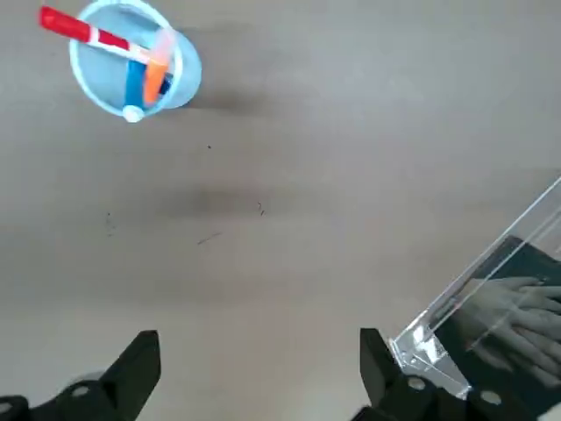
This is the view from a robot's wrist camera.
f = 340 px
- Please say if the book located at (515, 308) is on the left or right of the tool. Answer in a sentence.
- That's right.
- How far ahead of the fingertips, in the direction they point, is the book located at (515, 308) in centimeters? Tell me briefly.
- Close to 22 cm.
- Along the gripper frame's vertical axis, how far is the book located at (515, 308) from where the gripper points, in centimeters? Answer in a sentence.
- Move the gripper 8 cm down.
